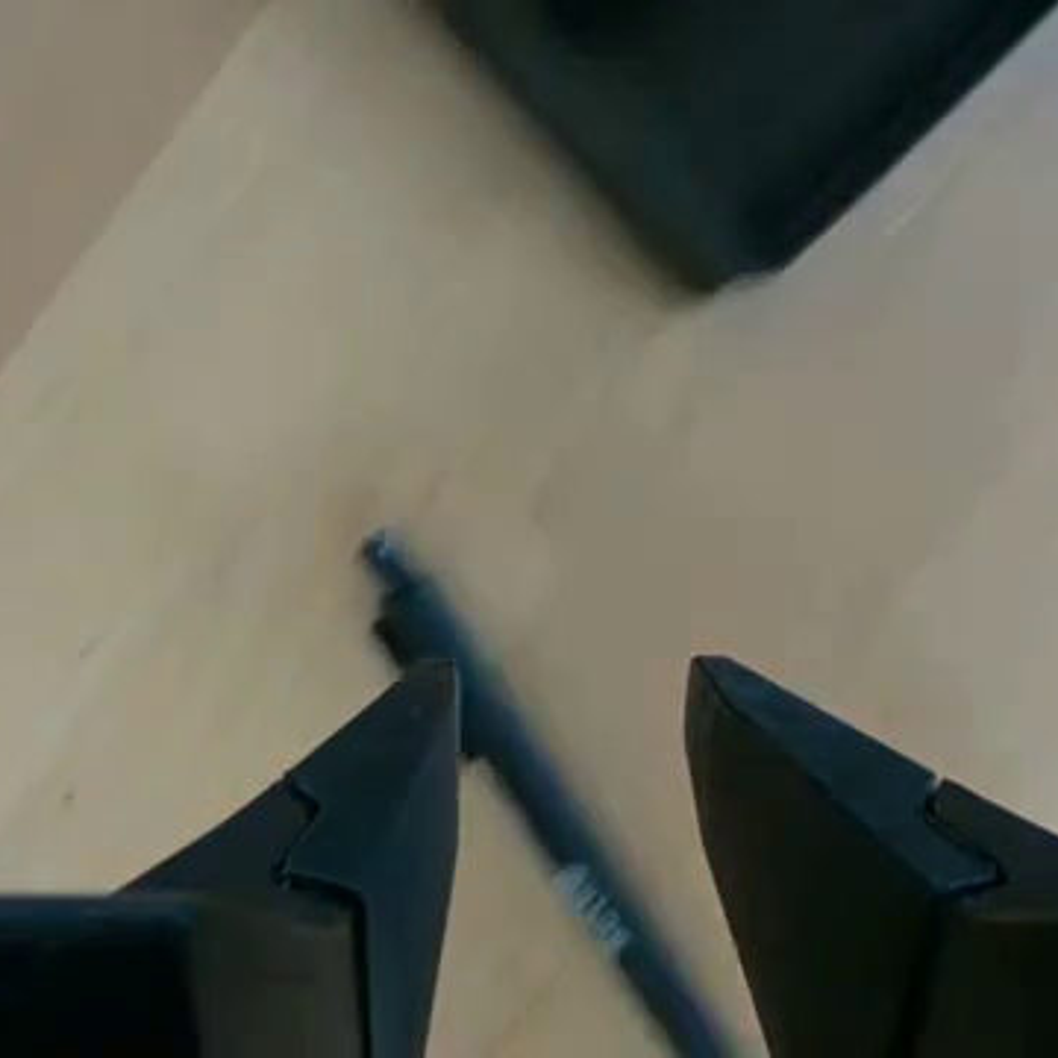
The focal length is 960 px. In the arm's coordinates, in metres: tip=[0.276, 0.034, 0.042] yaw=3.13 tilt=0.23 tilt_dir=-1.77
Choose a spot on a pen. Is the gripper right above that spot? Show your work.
Pen: pixel (515, 777)
Going straight down, the gripper lands at: (511, 615)
Gap right in the image ≈ 0.000 m
Gap up in the image ≈ -0.028 m
Image right, in the arm's axes = (cos(yaw), sin(yaw)) = (cos(3.13), sin(3.13)) = (-1.000, 0.012)
Image up, in the arm's axes = (-sin(yaw), cos(yaw)) = (-0.012, -1.000)
Move = gap right × image right + gap up × image up = 0.000 × (-1.000, 0.012) + (-0.028) × (-0.012, -1.000) = (0.000, 0.028) m
Target = tip + move = (0.276, 0.034) + (0.000, 0.028) = (0.276, 0.062) m
Length of the move = √(0.000² + 0.028²) = 0.028 m
Lined up (within 0.02 m)? 0.028 ≥ 0.02, so no
